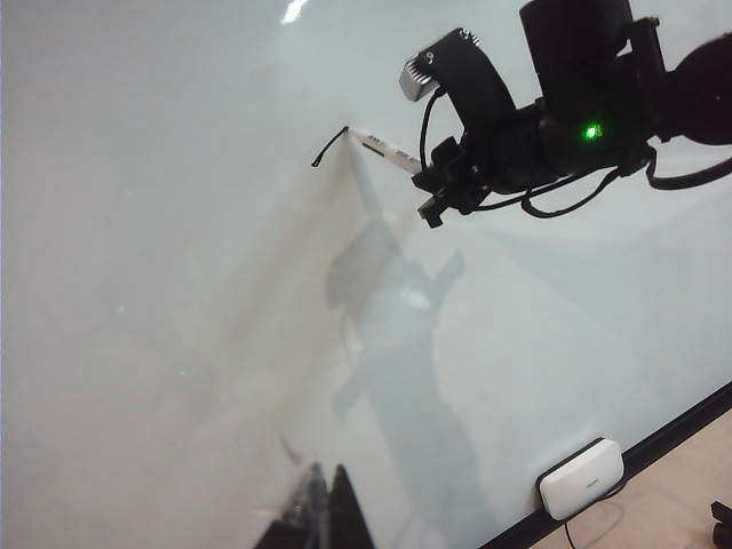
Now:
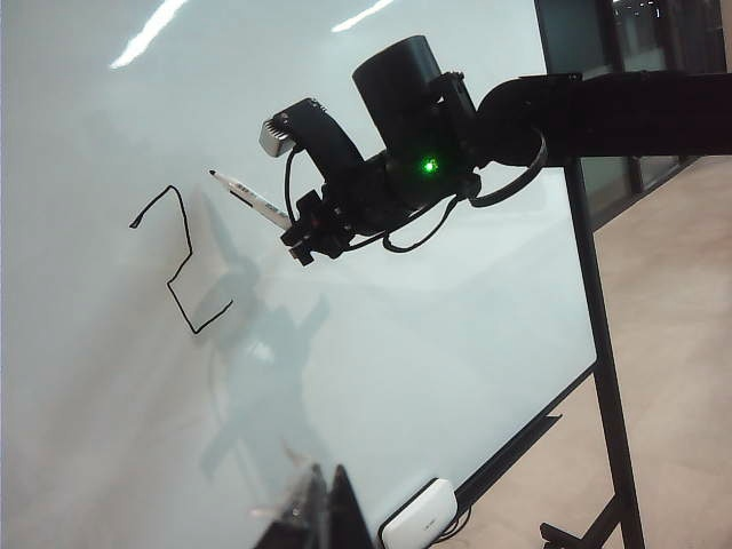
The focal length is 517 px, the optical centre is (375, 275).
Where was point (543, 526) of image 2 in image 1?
[716, 505]
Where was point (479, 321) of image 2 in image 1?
[666, 276]
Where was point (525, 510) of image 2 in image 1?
[694, 485]
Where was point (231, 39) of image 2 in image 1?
out of view
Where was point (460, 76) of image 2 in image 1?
moved
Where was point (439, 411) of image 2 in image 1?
[610, 369]
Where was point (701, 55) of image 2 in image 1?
out of view
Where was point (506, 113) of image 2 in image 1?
moved
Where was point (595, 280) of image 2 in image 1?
out of view
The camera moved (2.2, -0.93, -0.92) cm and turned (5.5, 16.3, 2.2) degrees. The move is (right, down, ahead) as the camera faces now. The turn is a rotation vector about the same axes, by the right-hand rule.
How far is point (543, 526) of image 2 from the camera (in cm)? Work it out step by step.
Match in image 1: (716, 505)
Lens distortion: small
Corrected for the turn = (716, 505) rotated by (-5.5, -16.3, -2.2) degrees = (552, 522)
Parallax in x = 552 - 543 = 9 px, too small to triangulate
Depth ≈ 140.5 cm
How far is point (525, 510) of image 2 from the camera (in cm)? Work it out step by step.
Match in image 1: (694, 485)
Lens distortion: small
Corrected for the turn = (694, 485) rotated by (-5.5, -16.3, -2.2) degrees = (533, 506)
Parallax in x = 533 - 525 = 8 px, too small to triangulate
Depth ≈ 161.3 cm
